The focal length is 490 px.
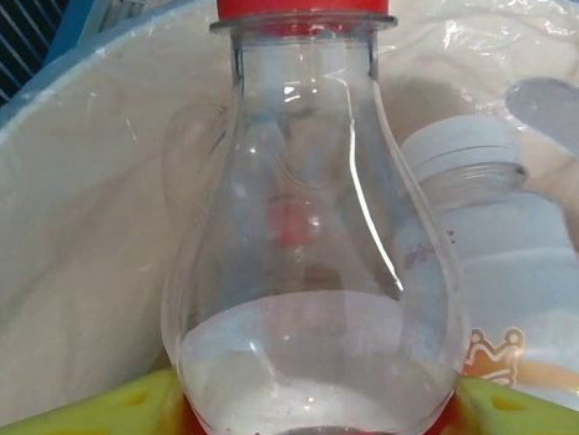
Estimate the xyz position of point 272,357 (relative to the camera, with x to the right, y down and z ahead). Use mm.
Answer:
(-3, 21, 71)

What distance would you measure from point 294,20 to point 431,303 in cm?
4.7

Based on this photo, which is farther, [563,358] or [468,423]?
[563,358]

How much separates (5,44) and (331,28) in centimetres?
44.2

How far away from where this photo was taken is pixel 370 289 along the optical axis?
7.2 cm

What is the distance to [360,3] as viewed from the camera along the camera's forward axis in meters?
0.069

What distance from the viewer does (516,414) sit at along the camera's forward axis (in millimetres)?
72

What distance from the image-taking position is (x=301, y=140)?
74mm

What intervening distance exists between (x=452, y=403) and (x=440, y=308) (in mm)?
20

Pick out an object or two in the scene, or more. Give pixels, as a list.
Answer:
- bin [28,266]
- white-capped bottle [512,278]

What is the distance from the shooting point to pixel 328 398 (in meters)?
0.069

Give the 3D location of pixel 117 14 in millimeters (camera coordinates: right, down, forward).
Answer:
(-175, -206, 503)

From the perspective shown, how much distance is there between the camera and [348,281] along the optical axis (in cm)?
7.2

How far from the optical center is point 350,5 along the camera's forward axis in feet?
0.225

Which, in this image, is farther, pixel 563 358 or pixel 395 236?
pixel 563 358

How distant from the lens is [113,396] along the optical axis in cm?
8.0

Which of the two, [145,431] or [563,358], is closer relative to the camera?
[145,431]

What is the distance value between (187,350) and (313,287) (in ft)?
0.077
